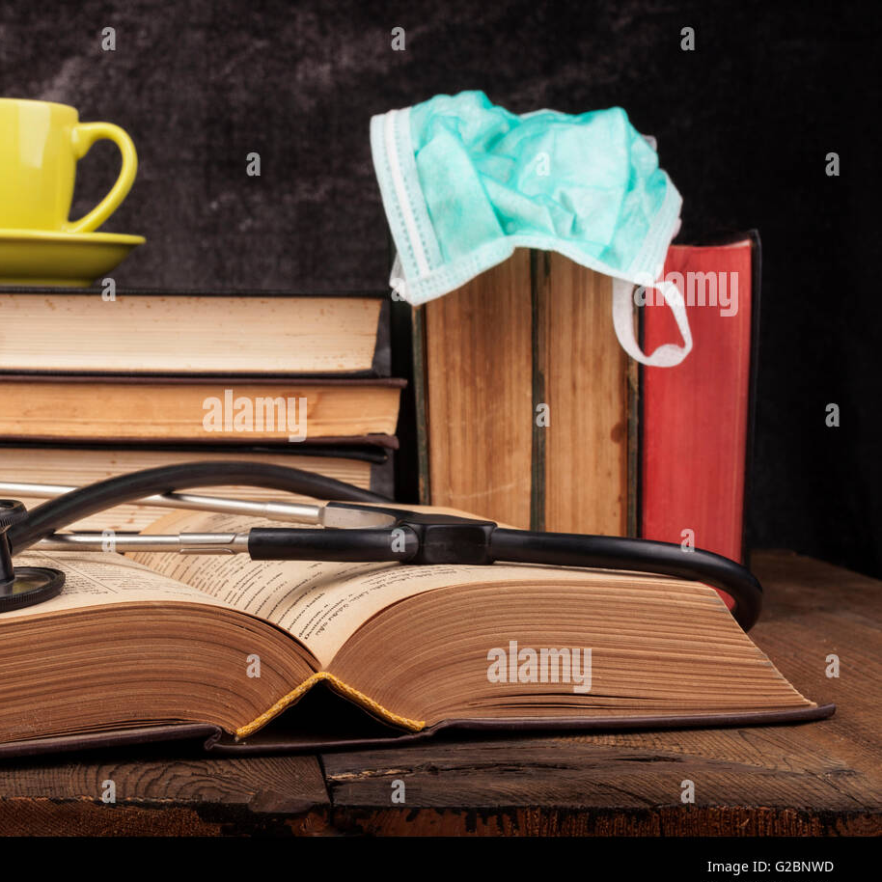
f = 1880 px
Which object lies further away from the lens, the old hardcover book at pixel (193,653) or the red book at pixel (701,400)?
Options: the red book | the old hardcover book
the red book
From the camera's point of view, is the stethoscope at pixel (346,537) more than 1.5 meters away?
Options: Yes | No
No
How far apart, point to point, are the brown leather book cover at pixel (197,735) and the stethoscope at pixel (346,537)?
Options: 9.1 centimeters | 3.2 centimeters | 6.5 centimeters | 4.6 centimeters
9.1 centimeters
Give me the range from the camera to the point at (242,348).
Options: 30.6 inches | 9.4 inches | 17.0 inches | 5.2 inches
30.6 inches
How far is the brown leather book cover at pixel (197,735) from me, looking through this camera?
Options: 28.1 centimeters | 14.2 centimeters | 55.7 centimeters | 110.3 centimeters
55.7 centimeters
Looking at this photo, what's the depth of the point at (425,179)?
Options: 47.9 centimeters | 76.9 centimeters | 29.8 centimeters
76.9 centimeters
